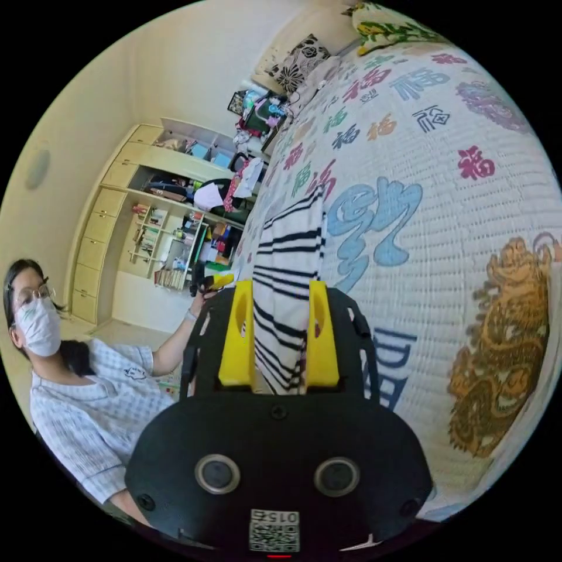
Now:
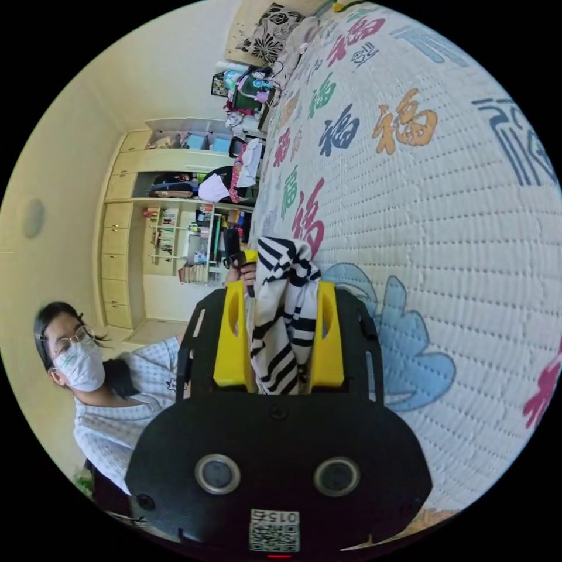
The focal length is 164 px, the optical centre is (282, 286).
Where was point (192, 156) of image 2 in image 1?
[193, 163]
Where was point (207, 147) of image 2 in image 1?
[209, 159]
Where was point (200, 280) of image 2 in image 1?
[175, 286]
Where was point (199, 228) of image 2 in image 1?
[185, 234]
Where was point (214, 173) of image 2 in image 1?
[212, 182]
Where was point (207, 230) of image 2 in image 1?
[192, 238]
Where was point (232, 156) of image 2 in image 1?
[232, 169]
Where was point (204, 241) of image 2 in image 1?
[186, 248]
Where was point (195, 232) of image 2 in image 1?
[179, 238]
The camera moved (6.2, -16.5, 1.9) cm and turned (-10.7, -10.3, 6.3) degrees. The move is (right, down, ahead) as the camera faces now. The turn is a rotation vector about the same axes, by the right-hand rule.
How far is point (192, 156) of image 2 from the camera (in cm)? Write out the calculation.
Same point in image 1: (193, 163)
Lens distortion: too large to triangulate
Depth by eye ≈ 154.5 cm
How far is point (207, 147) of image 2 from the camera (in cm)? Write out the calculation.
Same point in image 1: (209, 159)
Lens distortion: too large to triangulate
Depth by eye ≈ 173.0 cm
